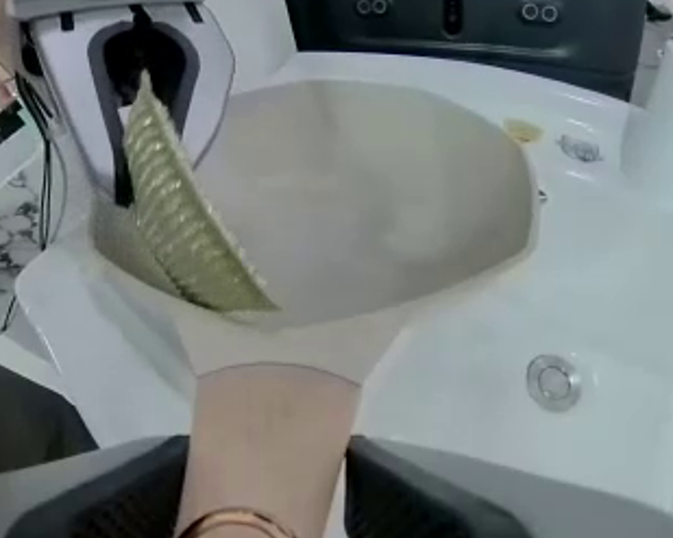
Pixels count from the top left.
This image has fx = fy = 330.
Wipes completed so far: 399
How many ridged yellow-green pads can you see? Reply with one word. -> One
When you look at this photo, can you tell me which of the two, the scrubber at (186,229) or pixel (362,155), is positioned farther away from the camera that took it? -> pixel (362,155)
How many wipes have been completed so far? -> 399 wipes
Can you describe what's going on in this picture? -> A pale, wide-rimmed pan or basin with a broad handle sits on a glossy white surface that has a round metal fitting in it. At the upper left, a white and black gripper-like device holds a ridged yellow-green pad against the inside of the pan. Dark gripper parts also show along the bottom edge, and there is a dark panel at the back.
camera to pixel (268,419) distance pls
Report lengths in centimeters. Just the number. -> 10.0
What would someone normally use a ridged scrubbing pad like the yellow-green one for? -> It is normally used for scrubbing dishes and cookware clean.
